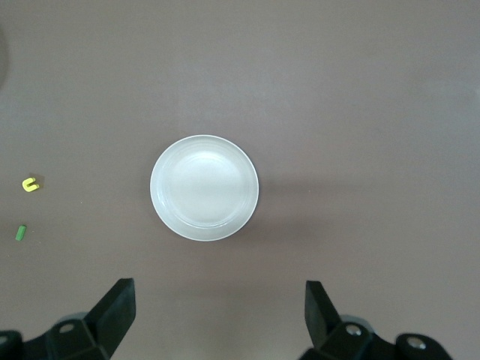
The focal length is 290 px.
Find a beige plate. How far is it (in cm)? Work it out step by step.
Pixel: (204, 188)
Endpoints: (150, 188), (259, 188)
Apparent size = 259 - 150 = 109 px
Physical size ≈ 19.9 cm
Depth = focal length * physical size / apparent size = 290 * 19.9 / 109 = 52.9 cm
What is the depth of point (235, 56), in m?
0.518
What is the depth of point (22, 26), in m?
0.515
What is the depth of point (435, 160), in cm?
54.0
